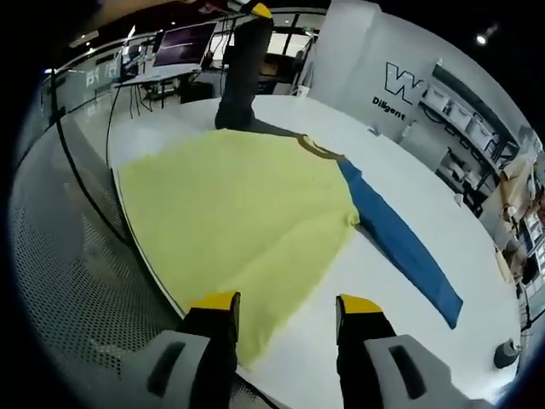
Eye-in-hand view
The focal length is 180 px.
Question: Does the surface at 195,295 sit beyond the 300 mm mark from the camera? Reply YES or NO.
Answer: NO

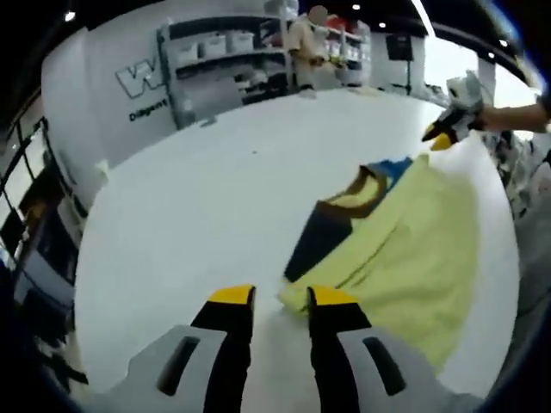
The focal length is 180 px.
Question: Does the surface at 365,148 sit beyond the 900 mm mark from the camera? Reply YES or NO.
Answer: NO

